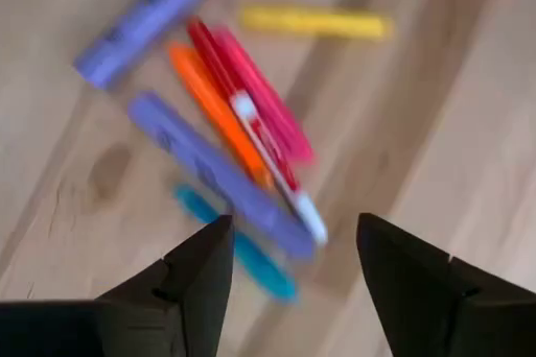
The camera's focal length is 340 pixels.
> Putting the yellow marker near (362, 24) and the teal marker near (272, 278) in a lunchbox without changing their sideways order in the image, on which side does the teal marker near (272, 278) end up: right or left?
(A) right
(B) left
B
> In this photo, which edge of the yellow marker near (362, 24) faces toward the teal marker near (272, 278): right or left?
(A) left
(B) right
A
